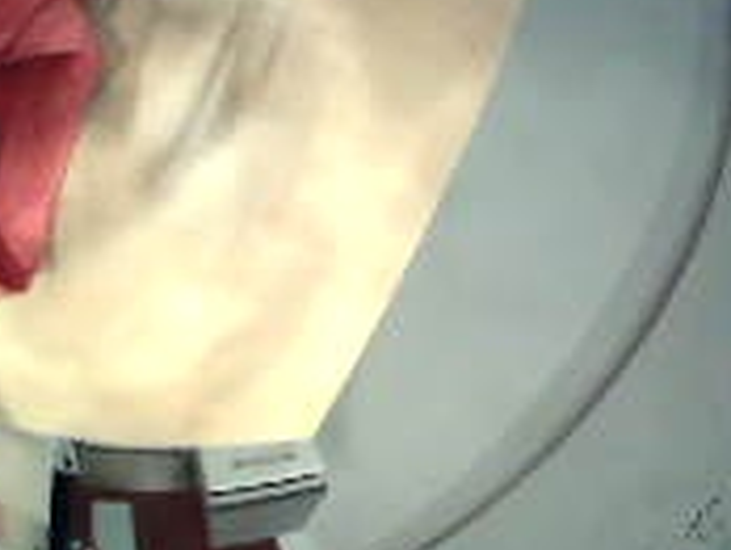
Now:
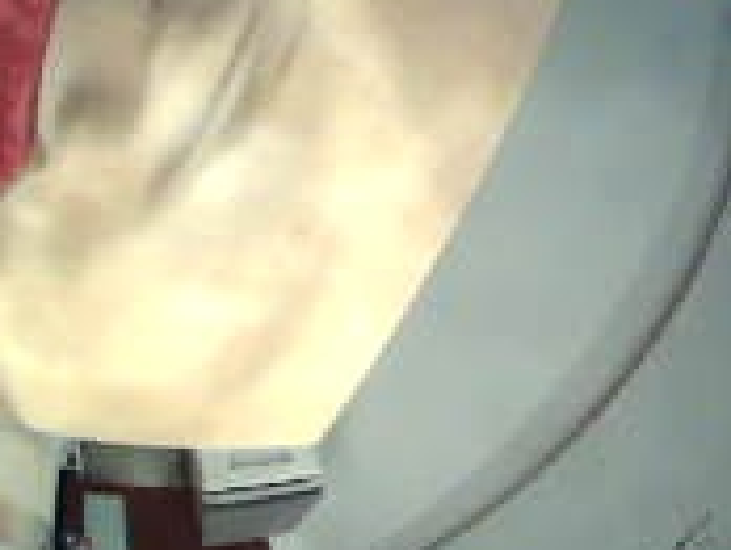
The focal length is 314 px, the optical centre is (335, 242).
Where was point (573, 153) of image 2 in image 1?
[562, 138]
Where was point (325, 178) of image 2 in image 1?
[306, 166]
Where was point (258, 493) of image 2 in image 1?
[262, 492]
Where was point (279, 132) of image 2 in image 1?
[262, 122]
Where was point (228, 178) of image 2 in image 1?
[208, 170]
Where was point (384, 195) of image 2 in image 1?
[367, 182]
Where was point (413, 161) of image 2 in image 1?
[395, 147]
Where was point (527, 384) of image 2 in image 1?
[525, 371]
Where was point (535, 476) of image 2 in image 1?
[538, 463]
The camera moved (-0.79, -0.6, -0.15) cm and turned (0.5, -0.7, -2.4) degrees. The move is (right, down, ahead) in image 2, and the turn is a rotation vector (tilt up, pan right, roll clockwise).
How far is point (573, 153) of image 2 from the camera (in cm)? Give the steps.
In image 1: (562, 138)
Lens distortion: too large to triangulate
Depth ≈ 53.3 cm
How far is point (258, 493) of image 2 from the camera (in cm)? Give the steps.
In image 1: (262, 492)
Lens distortion: too large to triangulate
Depth ≈ 79.5 cm
